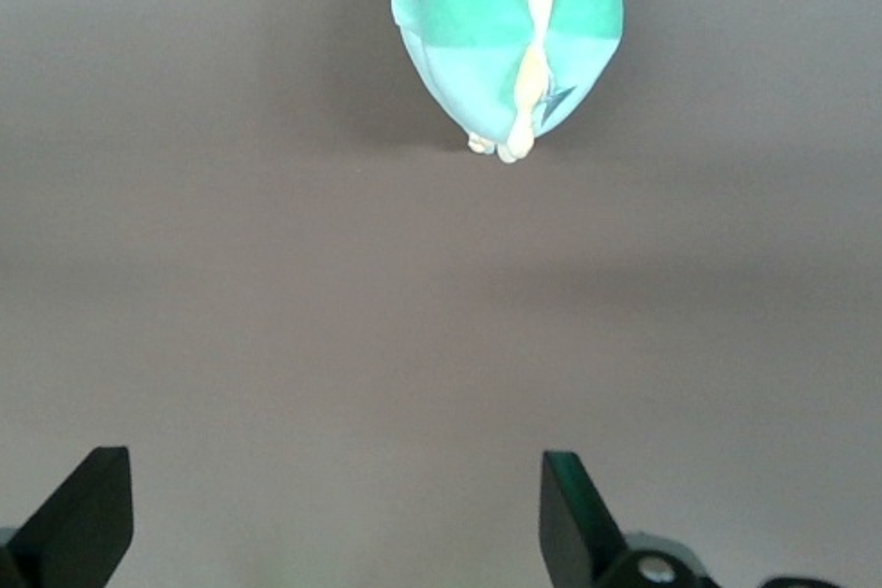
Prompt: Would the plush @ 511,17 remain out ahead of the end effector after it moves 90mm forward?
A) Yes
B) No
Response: A) Yes

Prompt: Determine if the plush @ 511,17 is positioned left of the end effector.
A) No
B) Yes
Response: A) No

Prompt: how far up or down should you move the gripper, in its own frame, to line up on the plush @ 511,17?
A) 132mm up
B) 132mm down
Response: A) 132mm up

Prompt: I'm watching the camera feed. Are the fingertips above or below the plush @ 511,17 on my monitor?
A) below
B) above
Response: A) below

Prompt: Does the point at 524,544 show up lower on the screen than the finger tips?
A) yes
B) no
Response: A) yes

